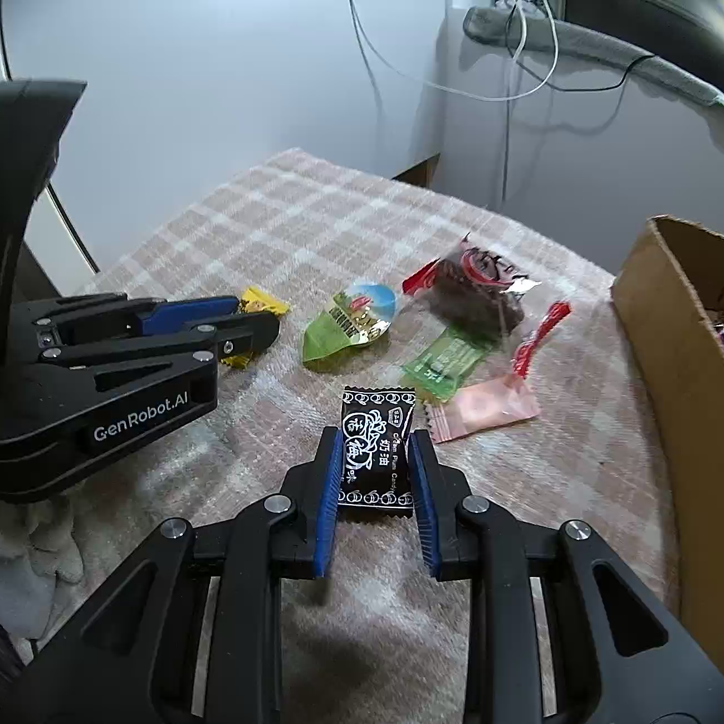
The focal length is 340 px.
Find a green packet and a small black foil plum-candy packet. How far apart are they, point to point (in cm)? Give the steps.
Green packet: at (441, 368), depth ~ 15.0 cm
Small black foil plum-candy packet: at (376, 418), depth ~ 12.9 cm
Gap across the image ~ 3.4 cm
Depth gap = 15.0 - 12.9 = 2.1 cm
Distance = sqrt(gap across the image**2 + depth gap**2) = sqrt(3.4**2 + 2.1**2) = 4.0 cm
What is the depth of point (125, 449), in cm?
7.2
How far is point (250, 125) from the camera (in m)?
0.28
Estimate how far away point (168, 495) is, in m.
0.12
